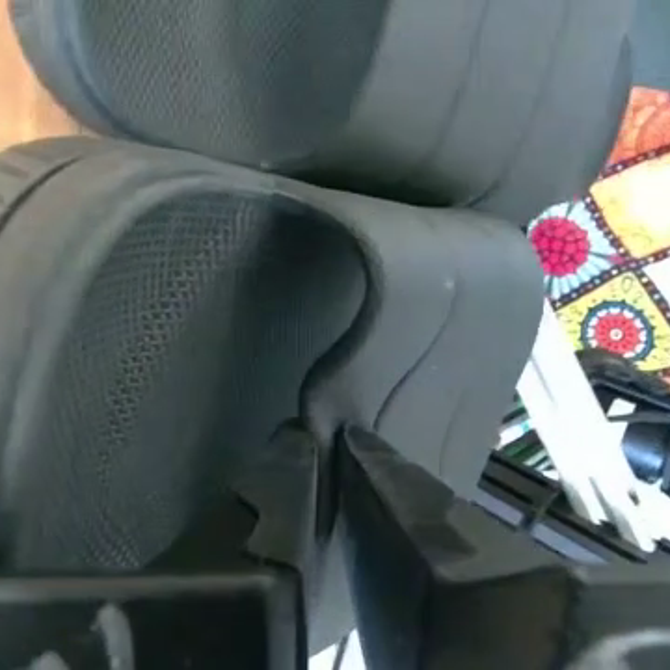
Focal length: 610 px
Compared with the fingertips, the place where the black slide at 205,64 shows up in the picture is higher.
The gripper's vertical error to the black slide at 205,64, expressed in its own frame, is 0.066 m up.
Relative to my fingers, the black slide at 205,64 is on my left.
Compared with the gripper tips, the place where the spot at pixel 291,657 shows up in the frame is lower.
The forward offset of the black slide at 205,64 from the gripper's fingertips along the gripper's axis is 0.026 m.
